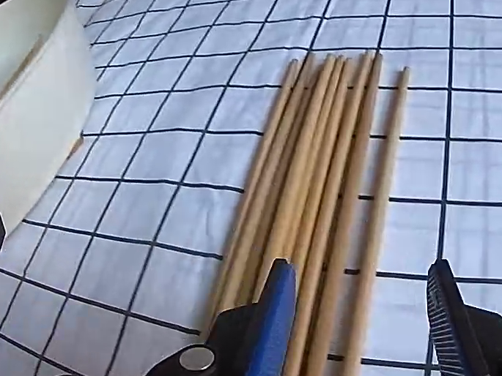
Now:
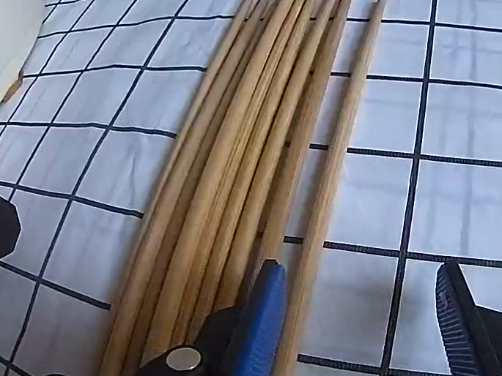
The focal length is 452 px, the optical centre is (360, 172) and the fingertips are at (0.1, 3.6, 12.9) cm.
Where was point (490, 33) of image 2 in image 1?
[498, 94]
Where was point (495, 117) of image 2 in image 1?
out of view
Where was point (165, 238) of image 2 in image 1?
[245, 275]
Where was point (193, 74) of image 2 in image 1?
[252, 137]
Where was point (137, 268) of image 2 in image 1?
[223, 302]
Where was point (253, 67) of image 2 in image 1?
[306, 131]
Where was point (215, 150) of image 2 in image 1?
[282, 203]
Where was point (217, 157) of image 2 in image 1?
[284, 208]
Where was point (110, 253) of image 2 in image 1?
[195, 289]
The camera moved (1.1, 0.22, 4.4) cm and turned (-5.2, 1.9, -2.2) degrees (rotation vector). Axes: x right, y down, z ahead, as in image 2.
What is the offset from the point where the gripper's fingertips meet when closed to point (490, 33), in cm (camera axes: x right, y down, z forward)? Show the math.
Same point in image 1: (498, 94)
Lens distortion: too large to triangulate
Depth ~ 19.9 cm
Right of the camera ~ 6.1 cm
Down from the camera ~ -6.5 cm
From the fingertips = (right, down, depth) - fingertips = (6.1, -6.5, 19.9) - (0.1, 3.6, 12.9) = (6.0, -10.1, 7.0) cm
Between the fingers? no
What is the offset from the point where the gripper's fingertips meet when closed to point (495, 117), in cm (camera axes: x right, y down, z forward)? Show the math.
Same point in image 1: out of view, so can't triangulate
Depth ~ 17.1 cm
Right of the camera ~ 5.3 cm
Down from the camera ~ -2.2 cm
From the fingertips = (right, down, depth) - fingertips = (5.3, -2.2, 17.1) - (0.1, 3.6, 12.9) = (5.2, -5.8, 4.2) cm
Between the fingers? no
